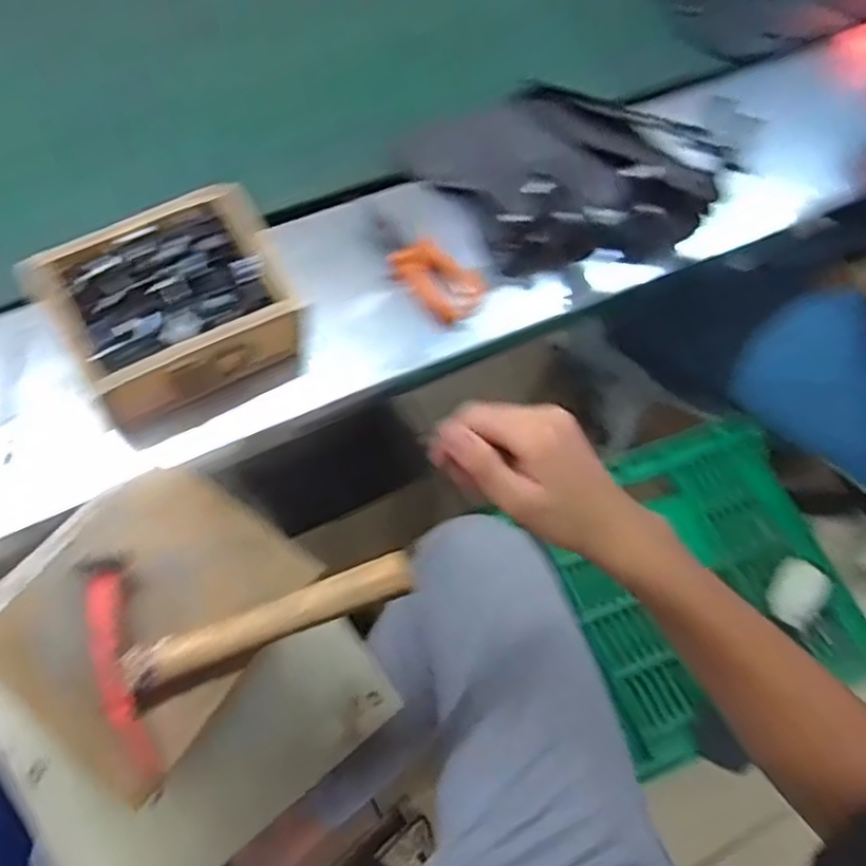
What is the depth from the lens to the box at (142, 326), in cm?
58.3
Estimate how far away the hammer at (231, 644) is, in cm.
44.7
